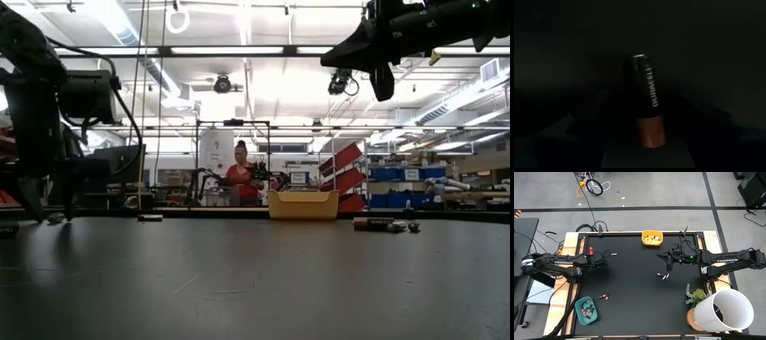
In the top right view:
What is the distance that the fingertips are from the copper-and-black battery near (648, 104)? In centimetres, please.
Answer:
~0.5 cm
